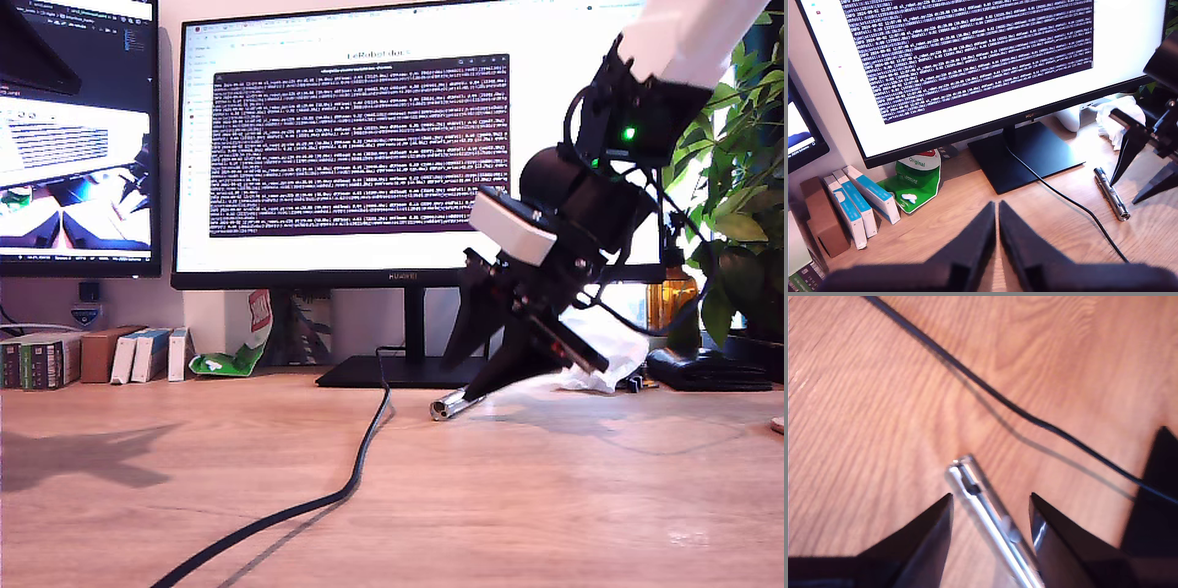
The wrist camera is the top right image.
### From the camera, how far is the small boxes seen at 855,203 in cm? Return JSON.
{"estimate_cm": 43.5}

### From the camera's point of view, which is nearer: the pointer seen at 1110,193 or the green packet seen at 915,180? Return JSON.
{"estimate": "pointer"}

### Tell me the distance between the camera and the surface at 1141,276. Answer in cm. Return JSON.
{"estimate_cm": 5.3}

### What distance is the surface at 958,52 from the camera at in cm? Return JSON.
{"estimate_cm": 38.8}

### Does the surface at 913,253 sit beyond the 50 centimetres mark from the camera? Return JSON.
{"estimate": false}

